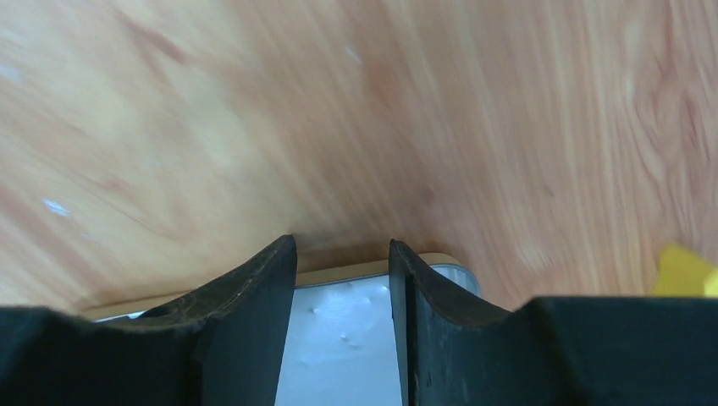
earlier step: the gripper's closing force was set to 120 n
Is the spot at pixel x=221, y=37 nearer to the point the photo was taken from than the spot at pixel x=488, y=295? Write 1 for yes and 0 for no. 1
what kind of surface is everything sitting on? a light brown wood-grain surface
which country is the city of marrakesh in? marrakesh is in morocco.
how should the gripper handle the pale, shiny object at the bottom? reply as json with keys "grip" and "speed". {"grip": "gentle, on the edge", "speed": "slow"}
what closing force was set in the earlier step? the closing force was set to 120 n.
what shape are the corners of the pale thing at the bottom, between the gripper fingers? rounded
Say whether the spot at pixel x=342, y=339 sits closer to the lens than the spot at pixel x=470, y=125 does. Write 1 for yes and 0 for no. 0
Quick check: how far is the spot at pixel x=175, y=232 from the spot at pixel x=342, y=339? 8.5 cm
